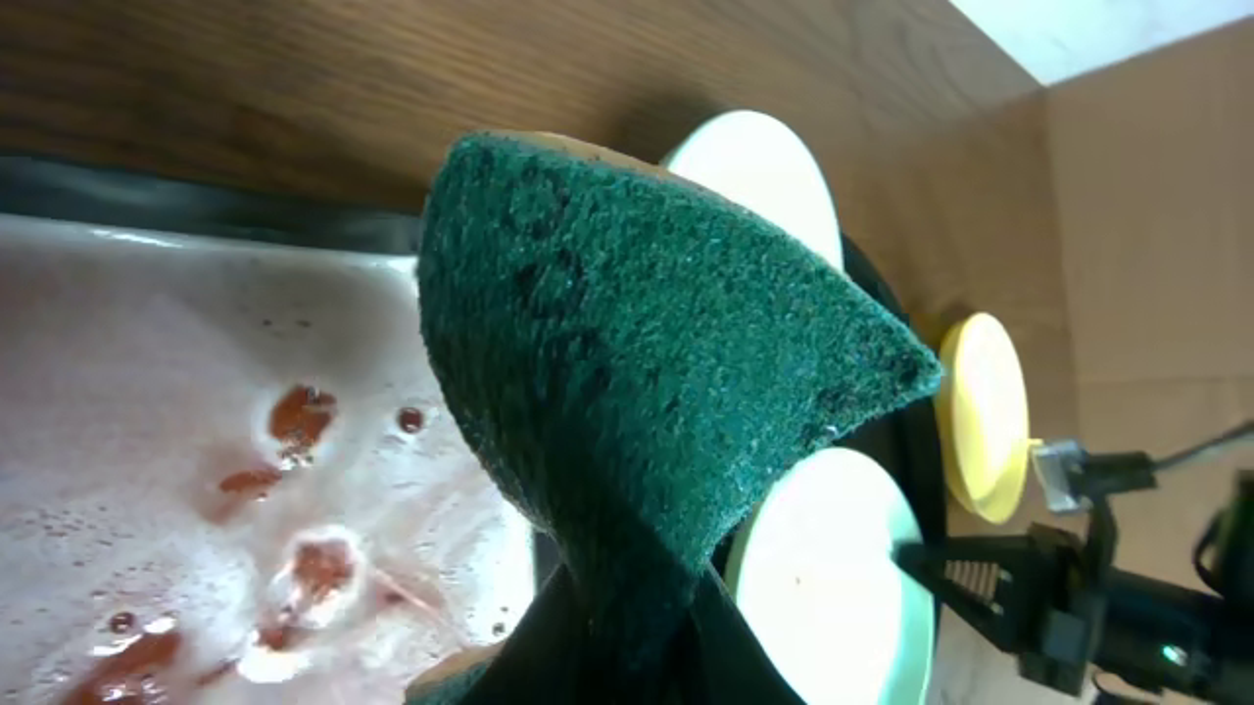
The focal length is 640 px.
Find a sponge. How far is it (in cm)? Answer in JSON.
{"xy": [659, 351], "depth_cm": 7.7}
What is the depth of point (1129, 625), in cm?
33.9
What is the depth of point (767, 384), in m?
0.08
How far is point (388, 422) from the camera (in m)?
0.21
